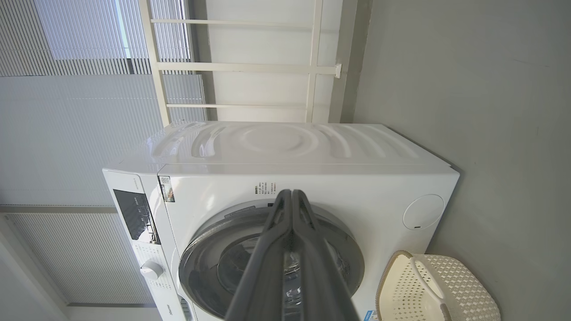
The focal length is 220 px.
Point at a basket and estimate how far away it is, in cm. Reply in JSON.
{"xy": [417, 299], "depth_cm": 59.9}
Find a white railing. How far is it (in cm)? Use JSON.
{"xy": [312, 69], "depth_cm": 108.7}
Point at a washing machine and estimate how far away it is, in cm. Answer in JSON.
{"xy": [197, 184], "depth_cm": 44.8}
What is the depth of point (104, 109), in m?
1.26
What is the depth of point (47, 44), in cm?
110.5
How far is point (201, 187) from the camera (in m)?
0.45
